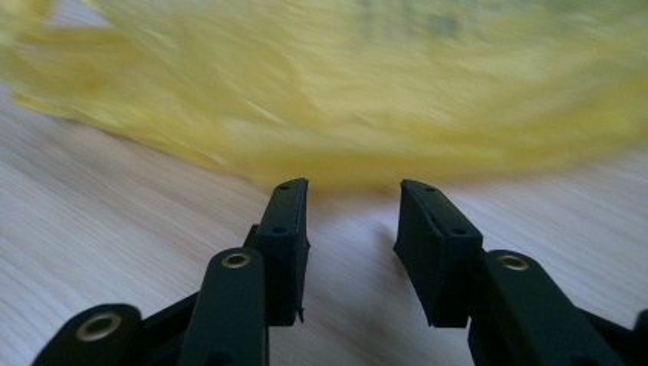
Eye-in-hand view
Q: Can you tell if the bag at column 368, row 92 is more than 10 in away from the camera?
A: No
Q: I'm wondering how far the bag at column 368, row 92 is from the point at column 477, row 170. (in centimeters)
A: 6.3 cm
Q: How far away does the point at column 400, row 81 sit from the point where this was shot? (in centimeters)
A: 16.2 cm
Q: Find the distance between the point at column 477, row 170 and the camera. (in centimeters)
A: 12.9 cm
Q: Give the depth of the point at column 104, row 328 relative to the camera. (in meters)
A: 0.057 m
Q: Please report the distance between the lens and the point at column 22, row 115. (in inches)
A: 6.9 in
